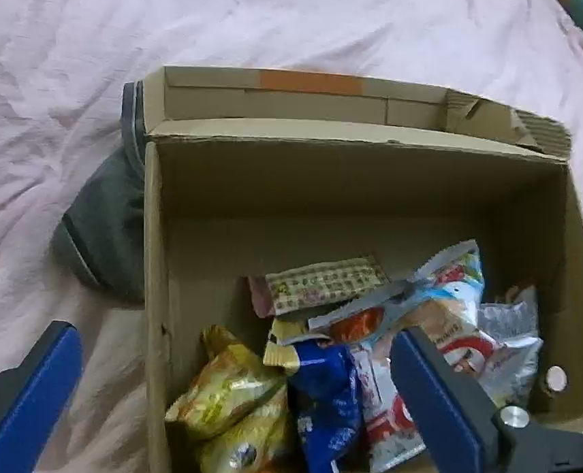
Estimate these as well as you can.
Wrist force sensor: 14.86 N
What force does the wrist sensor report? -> 14.86 N
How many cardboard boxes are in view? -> There is one cardboard box.
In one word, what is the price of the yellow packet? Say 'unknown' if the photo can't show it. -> unknown
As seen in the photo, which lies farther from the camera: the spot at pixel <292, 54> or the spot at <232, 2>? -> spot at <232, 2>
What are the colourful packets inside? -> a cardboard box
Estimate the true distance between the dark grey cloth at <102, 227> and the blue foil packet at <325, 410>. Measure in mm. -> 197
